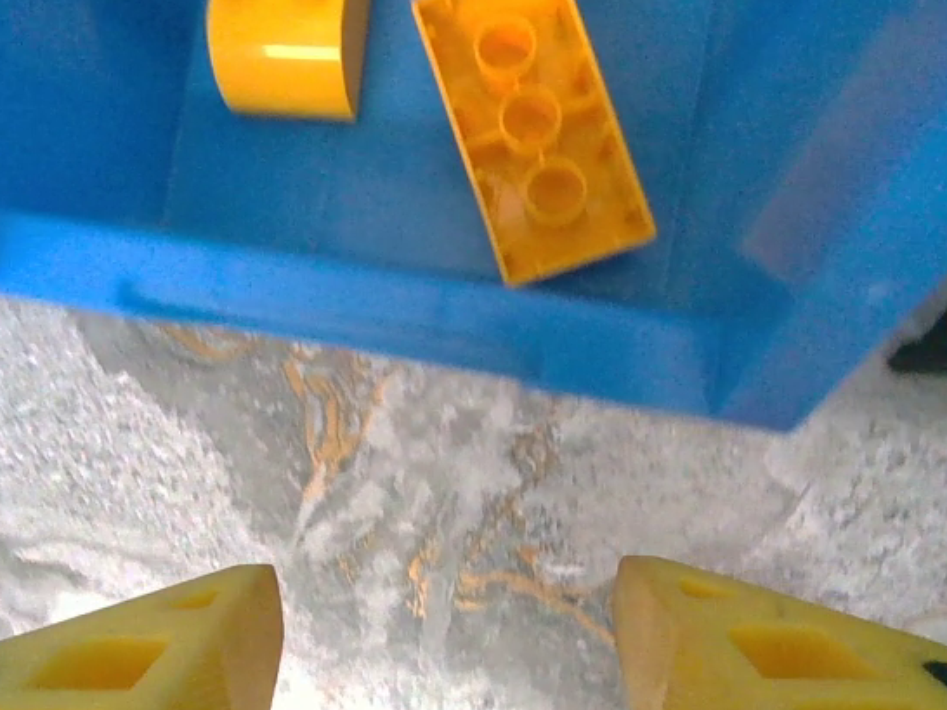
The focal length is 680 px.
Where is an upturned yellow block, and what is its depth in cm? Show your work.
Position in the image: (531, 111)
Opposite edges: (456, 142), (605, 89)
Size in pixels = √((605 − 456)² + (142 − 89)²) = 158 px
Actual size ≈ 3.2 cm
Depth = focal length × actual size ÷ size in pixels = 680 × 3.2 ÷ 158 = 13.8 cm
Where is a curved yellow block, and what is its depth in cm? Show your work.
Position in the image: (287, 14)
Opposite edges: (206, 7), (367, 23)
Size in pixels = √((367 − 206)² + (23 − 7)²) = 162 px
Actual size ≈ 3.6 cm
Depth = focal length × actual size ÷ size in pixels = 680 × 3.6 ÷ 162 = 15.1 cm
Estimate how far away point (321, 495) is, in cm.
16.9
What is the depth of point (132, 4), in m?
0.147
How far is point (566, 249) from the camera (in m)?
0.138
